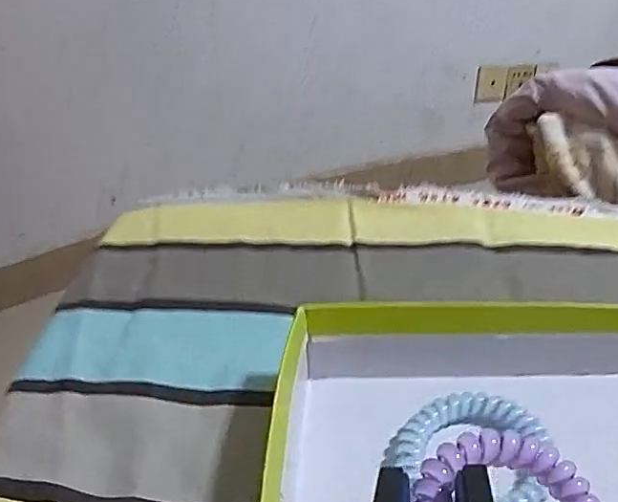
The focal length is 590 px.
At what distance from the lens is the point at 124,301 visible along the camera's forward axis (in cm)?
26.6

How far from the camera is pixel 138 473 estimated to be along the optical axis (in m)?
0.18

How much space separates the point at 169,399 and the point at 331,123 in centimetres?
108.7

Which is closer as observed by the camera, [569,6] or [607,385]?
[607,385]

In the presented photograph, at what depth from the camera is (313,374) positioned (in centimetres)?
21.5

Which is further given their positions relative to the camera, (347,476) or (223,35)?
(223,35)

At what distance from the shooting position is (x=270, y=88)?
1.16 meters

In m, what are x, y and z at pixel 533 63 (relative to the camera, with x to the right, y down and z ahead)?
(0.536, -0.484, 1.340)

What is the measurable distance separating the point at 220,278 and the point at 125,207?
954 mm

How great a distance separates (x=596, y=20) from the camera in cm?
133.3

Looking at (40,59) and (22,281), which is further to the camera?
(22,281)

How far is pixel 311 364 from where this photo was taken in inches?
8.40

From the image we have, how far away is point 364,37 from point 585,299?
1026 millimetres

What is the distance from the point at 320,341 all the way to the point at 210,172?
1.03 meters

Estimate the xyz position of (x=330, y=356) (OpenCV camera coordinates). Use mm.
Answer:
(7, 38, 212)

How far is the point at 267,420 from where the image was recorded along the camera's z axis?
0.666 ft

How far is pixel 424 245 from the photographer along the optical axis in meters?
0.29

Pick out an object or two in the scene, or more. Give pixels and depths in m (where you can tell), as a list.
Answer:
- light blue spiral hair tie [465, 415]
- striped bedspread [132, 381]: 0.221 m
